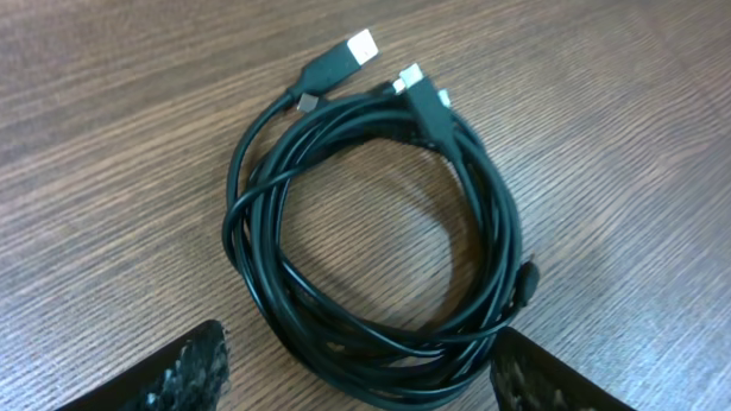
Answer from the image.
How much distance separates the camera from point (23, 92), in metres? That's 0.142 metres.
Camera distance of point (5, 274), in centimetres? 12.4 centimetres or so.
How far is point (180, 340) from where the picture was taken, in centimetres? It's 7.9 centimetres away.
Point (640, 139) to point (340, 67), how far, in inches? ~7.2 inches
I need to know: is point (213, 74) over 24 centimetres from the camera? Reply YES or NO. NO
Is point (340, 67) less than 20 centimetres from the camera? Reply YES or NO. YES
